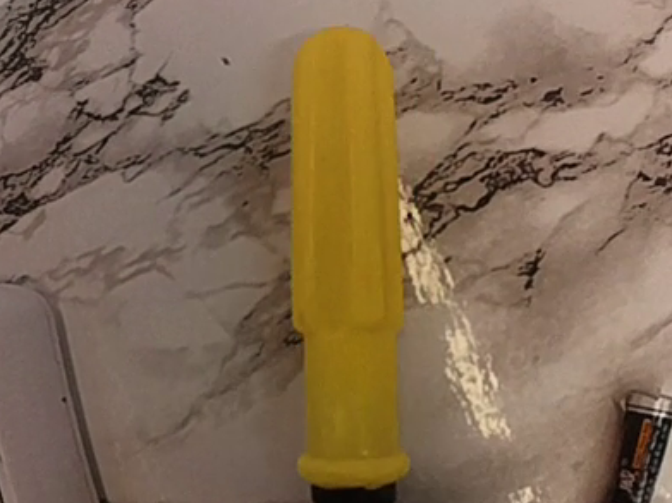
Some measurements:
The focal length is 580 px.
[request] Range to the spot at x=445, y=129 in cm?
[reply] 11.2 centimetres.
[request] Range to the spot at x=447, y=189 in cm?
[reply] 11.0 centimetres.
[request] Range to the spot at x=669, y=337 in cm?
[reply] 10.0 centimetres.
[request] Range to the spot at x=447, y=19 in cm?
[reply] 11.5 centimetres.
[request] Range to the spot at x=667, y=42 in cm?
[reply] 10.9 centimetres.
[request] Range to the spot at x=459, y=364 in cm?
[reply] 10.4 centimetres.
